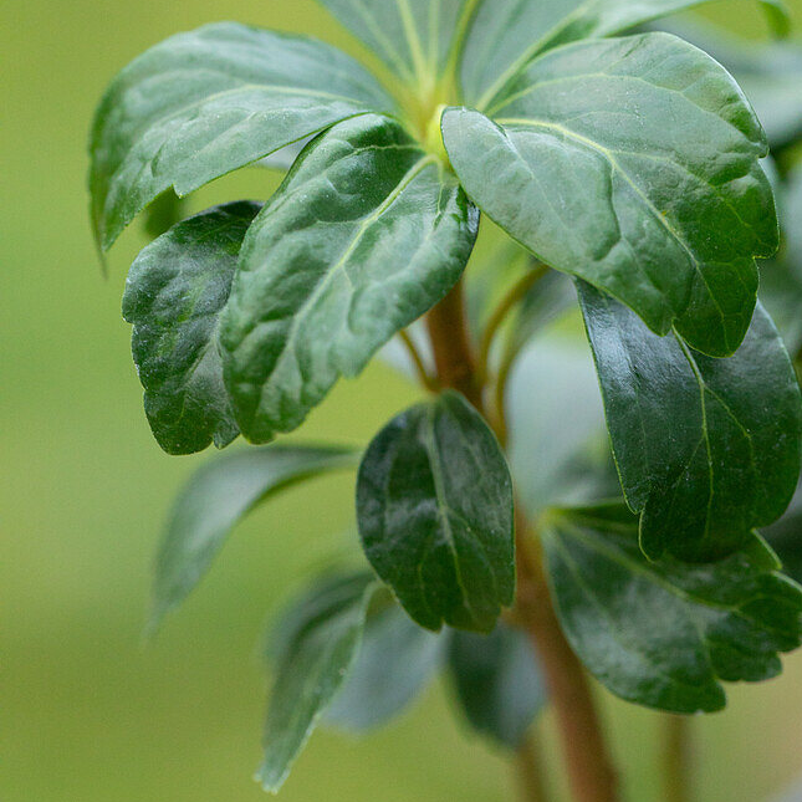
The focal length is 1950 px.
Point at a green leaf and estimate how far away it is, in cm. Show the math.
Location: (631, 179)
Opposite edges: (511, 88), (754, 275)
Span in the image = sqrt((754 - 511)^2 + (275 - 88)^2) = 307 px
True span: about 3.8 cm
Depth = focal length * true span / span in the image = 1950 * 3.8 / 307 = 24.1 cm
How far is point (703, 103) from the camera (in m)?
0.245
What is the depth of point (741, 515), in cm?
25.6
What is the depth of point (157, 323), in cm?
25.3
